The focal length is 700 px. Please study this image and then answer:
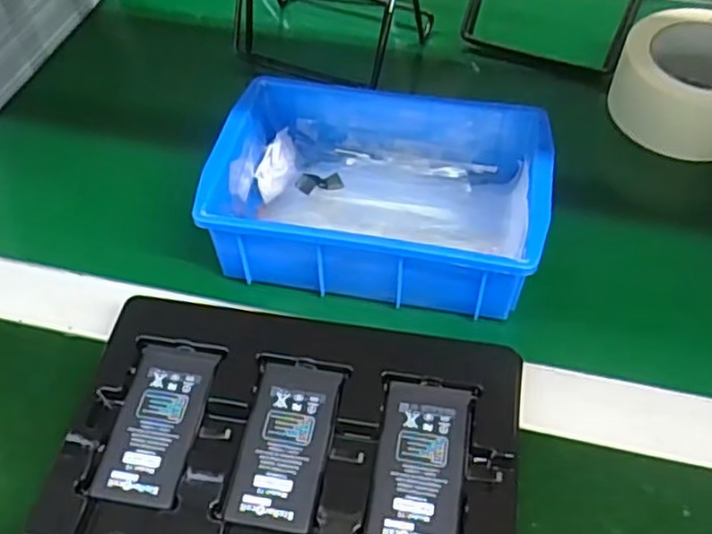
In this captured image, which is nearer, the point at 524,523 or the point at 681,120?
the point at 524,523

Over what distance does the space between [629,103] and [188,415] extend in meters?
0.378

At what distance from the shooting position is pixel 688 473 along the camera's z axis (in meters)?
0.367

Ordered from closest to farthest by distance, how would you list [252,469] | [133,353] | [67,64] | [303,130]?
[252,469] → [133,353] → [303,130] → [67,64]

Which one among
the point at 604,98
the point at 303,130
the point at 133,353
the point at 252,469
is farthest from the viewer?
the point at 604,98

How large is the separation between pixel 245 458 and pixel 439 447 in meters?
0.099

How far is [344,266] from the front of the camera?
41.3 cm

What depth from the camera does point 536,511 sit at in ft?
1.177

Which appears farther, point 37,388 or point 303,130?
point 303,130

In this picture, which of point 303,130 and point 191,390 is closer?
point 191,390

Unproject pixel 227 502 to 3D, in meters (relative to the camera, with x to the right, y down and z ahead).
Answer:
(-0.063, 0.115, 0.342)

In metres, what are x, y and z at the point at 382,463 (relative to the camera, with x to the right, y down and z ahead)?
(0.013, 0.099, 0.353)

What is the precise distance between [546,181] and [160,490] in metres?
0.271

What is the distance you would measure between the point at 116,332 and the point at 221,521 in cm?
12.7

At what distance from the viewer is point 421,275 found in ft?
1.331

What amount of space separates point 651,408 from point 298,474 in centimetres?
19.8

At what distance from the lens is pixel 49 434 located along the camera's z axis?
0.392m

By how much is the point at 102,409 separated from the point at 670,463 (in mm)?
302

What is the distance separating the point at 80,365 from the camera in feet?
1.374

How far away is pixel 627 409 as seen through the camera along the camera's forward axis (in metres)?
0.390

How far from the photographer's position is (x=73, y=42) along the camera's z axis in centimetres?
62.2

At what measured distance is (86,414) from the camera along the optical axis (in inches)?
14.68

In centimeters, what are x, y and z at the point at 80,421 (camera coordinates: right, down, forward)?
(-14.5, 8.1, 37.0)
